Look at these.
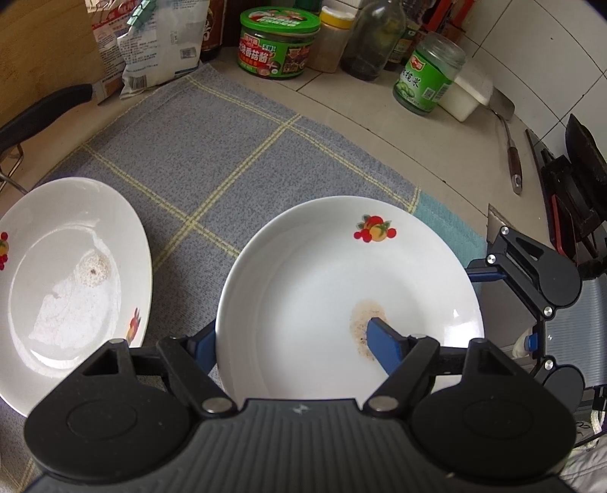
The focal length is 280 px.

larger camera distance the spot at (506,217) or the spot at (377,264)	spot at (506,217)
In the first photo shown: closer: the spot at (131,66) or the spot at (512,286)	spot at (512,286)
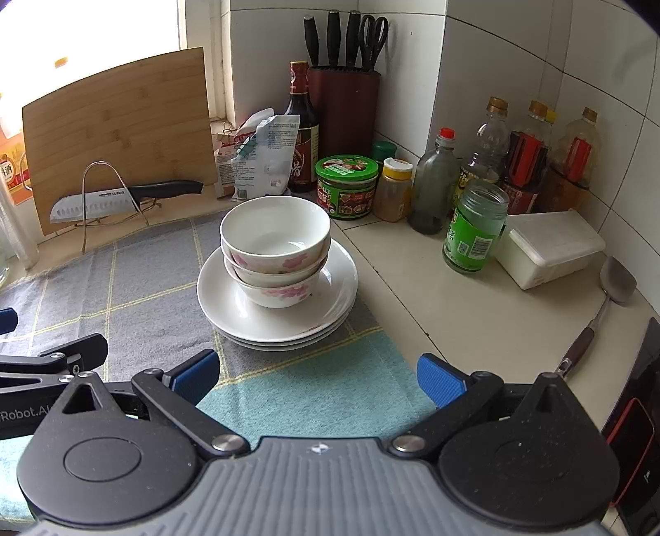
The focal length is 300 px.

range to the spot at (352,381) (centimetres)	30.1
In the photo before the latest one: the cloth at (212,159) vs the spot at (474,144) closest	cloth at (212,159)
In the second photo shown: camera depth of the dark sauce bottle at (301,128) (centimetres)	46.5
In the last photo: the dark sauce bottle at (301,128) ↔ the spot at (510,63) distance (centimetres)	39.8
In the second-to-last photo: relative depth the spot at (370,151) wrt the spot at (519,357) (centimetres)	10.9
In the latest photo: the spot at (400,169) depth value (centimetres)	44.3
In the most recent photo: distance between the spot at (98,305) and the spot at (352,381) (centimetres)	35.5
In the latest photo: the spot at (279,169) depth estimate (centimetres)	49.4
